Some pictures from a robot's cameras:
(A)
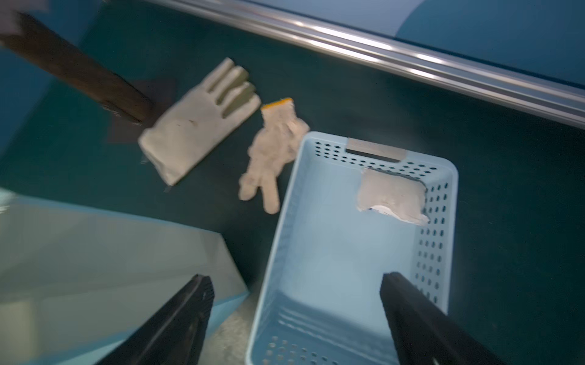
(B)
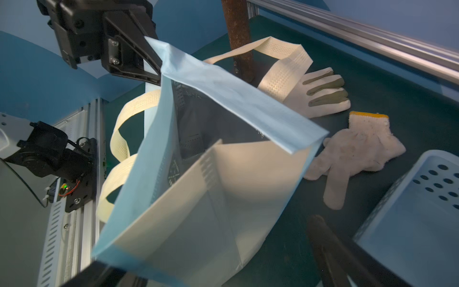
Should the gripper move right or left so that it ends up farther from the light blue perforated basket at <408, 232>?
left

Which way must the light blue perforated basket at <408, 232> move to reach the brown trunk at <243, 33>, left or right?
left

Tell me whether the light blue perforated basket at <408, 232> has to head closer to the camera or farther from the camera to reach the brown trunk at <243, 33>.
farther

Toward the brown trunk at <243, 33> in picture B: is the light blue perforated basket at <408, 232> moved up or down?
up

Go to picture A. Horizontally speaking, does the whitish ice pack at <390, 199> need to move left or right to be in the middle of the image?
left

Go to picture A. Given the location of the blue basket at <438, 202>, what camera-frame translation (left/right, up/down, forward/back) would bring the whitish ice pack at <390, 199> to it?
right: 54 mm; down: 1 mm; back: 31 mm

